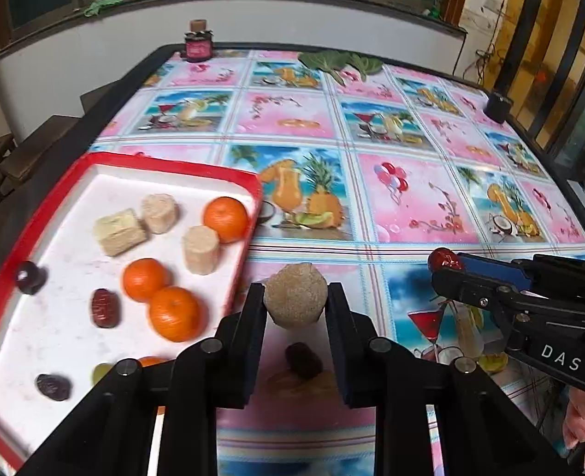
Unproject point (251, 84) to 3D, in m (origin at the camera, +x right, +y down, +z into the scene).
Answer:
(-0.068, -0.250, 0.416)

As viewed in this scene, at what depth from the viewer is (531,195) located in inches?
12.74

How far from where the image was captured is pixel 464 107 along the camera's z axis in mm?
480

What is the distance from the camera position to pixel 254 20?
97.8cm

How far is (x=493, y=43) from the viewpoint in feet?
3.231

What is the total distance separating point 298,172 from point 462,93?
540 mm

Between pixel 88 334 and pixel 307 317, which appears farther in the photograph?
pixel 88 334

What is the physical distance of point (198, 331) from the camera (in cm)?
16.6

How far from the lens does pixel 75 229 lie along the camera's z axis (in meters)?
0.214

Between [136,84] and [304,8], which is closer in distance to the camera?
[136,84]

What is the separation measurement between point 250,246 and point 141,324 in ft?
0.349

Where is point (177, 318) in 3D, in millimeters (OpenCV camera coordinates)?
(-69, 49, 156)

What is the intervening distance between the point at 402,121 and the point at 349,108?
8.6cm

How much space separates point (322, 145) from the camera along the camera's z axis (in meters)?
0.321

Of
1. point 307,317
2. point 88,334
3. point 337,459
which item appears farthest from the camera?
point 88,334

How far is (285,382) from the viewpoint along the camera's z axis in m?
0.169

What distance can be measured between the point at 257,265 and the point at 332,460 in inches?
6.10

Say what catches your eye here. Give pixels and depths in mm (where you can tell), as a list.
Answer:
- dark fruit (31, 278)
- red-rimmed white tray (179, 167): 244 mm
- dark date (303, 360): 166 mm
- small jar (197, 43): 442 mm
- black cup (498, 105): 446 mm
